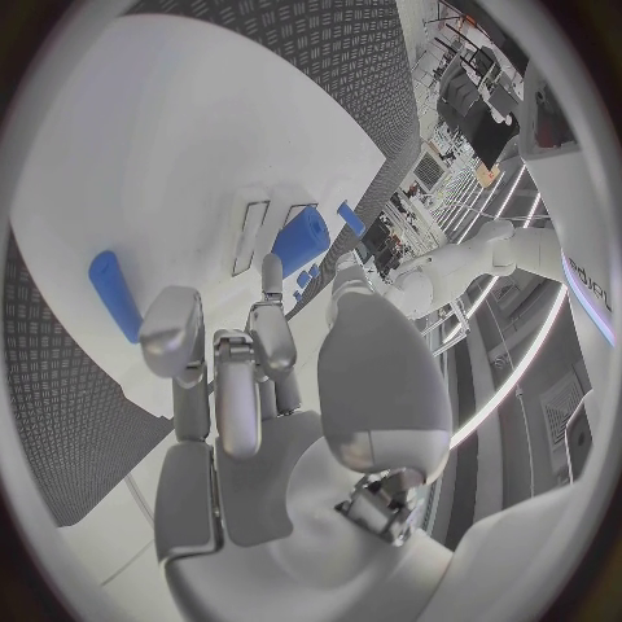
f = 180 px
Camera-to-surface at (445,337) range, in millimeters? 2126
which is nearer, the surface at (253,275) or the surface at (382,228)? surface at (253,275)
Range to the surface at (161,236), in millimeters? 69
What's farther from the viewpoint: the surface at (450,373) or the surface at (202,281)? surface at (450,373)
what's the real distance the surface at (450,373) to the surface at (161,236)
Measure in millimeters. 2921
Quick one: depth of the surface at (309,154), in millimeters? 115
